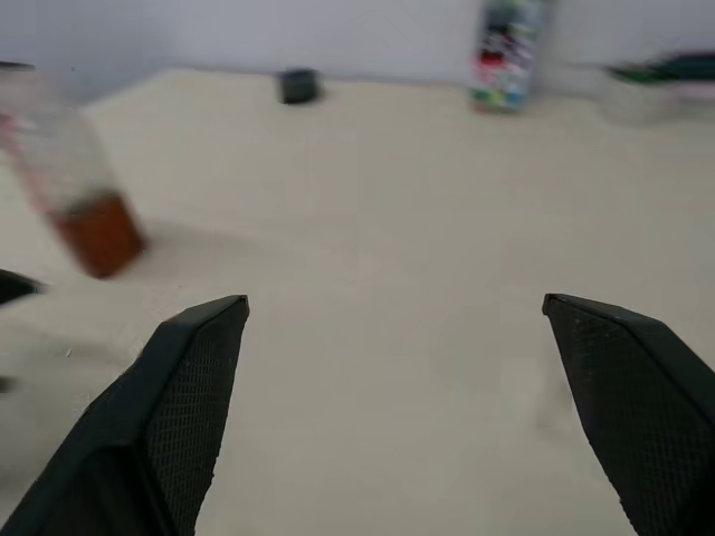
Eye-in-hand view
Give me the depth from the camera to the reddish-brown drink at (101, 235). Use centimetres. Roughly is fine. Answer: ~34 centimetres
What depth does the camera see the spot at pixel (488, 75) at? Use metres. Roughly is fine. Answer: ~0.52 metres
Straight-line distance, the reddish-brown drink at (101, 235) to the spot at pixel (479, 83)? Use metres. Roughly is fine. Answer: ~0.44 metres
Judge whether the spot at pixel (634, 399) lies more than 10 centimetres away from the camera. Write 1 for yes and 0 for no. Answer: 0
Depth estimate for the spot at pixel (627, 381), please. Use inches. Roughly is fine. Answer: ~3 inches
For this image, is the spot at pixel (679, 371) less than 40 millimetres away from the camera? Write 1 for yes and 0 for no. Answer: 0
